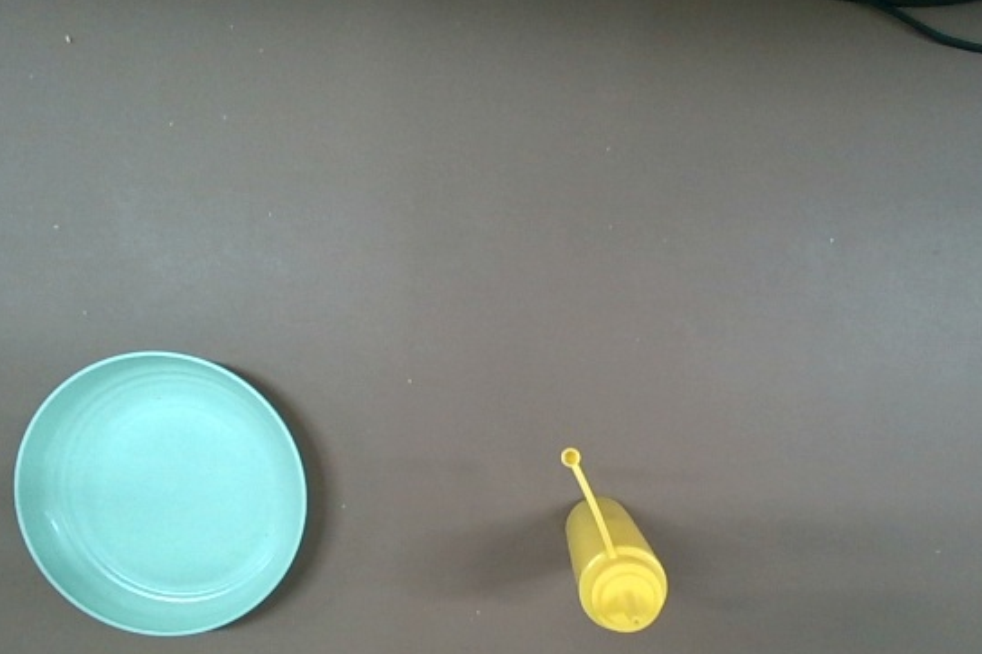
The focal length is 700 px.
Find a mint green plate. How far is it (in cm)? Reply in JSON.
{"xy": [163, 477], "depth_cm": 49.6}
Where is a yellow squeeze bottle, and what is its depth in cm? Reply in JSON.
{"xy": [620, 575], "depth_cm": 36.6}
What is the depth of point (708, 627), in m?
0.519
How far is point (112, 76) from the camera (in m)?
0.472
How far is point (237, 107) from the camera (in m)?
0.476
